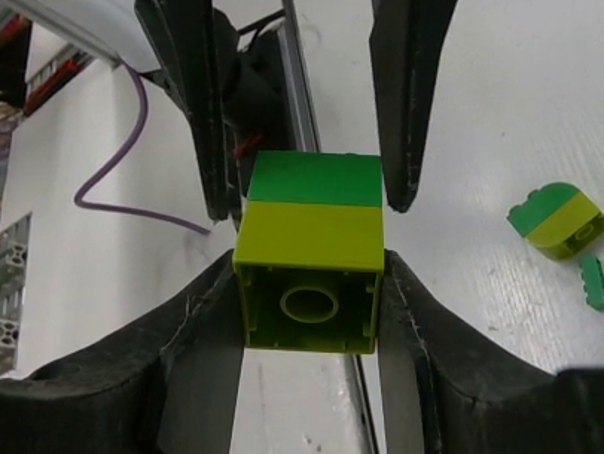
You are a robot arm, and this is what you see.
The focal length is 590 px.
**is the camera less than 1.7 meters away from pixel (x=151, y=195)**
yes

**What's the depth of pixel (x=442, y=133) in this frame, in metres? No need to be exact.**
around 0.48 meters

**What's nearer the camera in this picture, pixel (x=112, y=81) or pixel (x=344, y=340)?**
pixel (x=344, y=340)

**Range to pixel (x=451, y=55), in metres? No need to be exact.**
around 0.50 meters

